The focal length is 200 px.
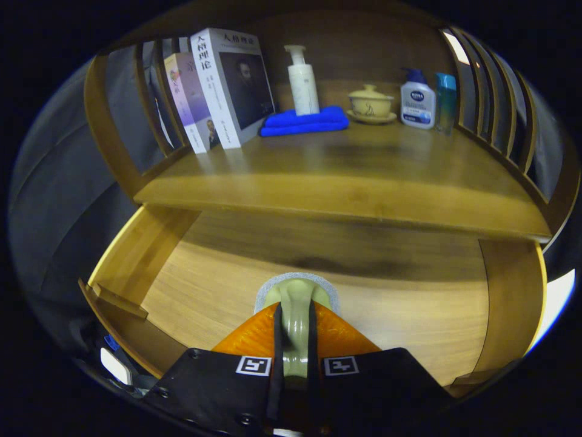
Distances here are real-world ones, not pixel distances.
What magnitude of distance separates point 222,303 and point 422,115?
0.447 meters

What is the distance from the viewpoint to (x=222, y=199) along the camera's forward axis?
6.97 inches

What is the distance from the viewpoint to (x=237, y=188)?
186 mm

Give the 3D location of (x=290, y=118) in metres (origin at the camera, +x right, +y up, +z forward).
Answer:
(-0.003, 0.182, 0.277)

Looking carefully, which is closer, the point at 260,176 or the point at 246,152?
the point at 260,176

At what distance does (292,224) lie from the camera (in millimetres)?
297

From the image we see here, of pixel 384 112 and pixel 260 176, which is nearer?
pixel 260 176

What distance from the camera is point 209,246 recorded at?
29.0 cm

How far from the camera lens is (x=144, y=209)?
24.2 cm

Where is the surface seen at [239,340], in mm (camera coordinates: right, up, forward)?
(-27, -71, 81)

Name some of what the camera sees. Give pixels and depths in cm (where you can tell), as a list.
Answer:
- small brush (296, 297)
- tabletop (355, 176): 16.8 cm

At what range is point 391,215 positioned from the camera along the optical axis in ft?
0.410

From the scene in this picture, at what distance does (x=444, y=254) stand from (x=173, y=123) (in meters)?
0.504

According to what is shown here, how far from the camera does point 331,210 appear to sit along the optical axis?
13.9 cm

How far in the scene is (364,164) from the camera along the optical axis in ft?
0.597

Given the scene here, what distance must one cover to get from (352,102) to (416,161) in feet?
0.603

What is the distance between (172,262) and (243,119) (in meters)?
0.281

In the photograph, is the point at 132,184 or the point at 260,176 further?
the point at 132,184
